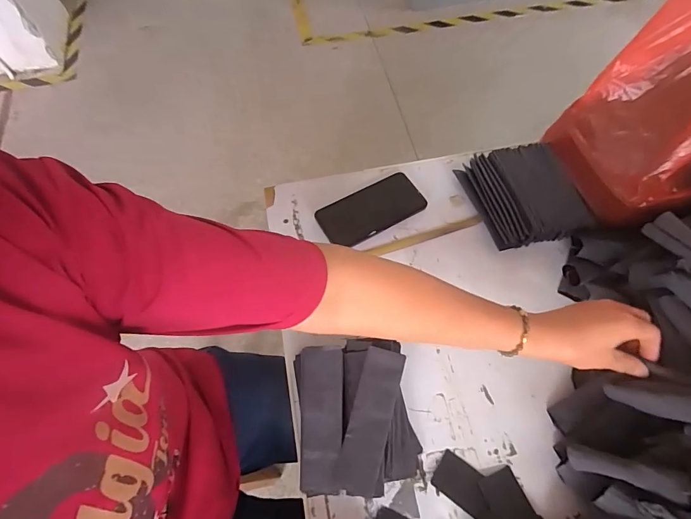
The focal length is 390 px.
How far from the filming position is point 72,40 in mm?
2082

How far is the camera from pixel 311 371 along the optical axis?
0.468 metres

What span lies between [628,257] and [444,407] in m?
0.309

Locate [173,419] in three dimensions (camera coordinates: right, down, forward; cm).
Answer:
(-18.6, 17.4, 42.4)

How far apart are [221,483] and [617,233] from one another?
23.54 inches

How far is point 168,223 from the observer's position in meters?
0.256

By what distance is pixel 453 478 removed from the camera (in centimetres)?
45.1

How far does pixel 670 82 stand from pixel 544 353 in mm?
378

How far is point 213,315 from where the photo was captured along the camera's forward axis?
0.305 metres

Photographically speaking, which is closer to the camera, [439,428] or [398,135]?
[439,428]

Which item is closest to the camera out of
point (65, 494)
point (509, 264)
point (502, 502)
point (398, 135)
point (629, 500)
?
point (65, 494)

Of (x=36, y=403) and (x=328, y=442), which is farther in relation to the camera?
(x=328, y=442)

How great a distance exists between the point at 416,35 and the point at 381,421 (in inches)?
86.47

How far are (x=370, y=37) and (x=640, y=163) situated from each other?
191.1cm

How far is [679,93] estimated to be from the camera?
470 mm

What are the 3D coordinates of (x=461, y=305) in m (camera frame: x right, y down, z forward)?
(0.113, 0.045, 0.379)

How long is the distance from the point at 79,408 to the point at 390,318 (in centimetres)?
23.7

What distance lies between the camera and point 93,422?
0.242 m

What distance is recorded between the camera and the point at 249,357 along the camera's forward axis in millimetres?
626

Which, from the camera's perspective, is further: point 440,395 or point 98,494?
point 440,395

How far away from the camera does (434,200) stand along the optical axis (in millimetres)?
630

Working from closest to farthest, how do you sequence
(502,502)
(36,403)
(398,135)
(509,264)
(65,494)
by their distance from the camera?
(36,403), (65,494), (502,502), (509,264), (398,135)

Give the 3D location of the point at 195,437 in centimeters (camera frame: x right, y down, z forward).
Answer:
(-17.3, 20.5, 45.0)
